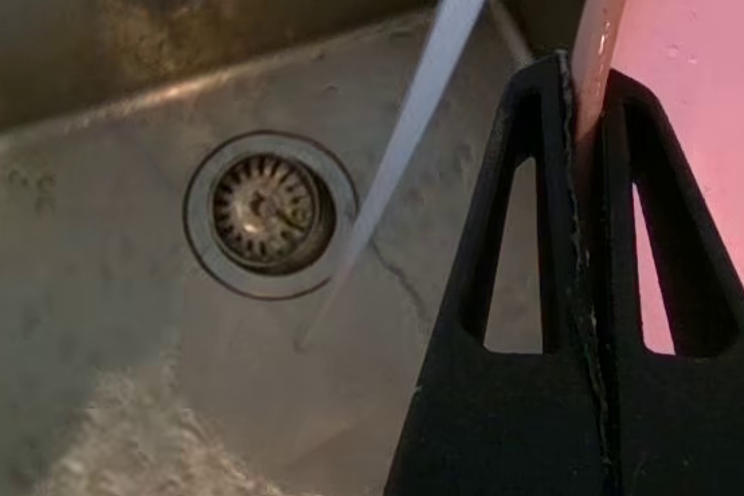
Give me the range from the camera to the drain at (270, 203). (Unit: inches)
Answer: 23.6
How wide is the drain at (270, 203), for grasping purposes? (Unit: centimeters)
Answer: 10.2
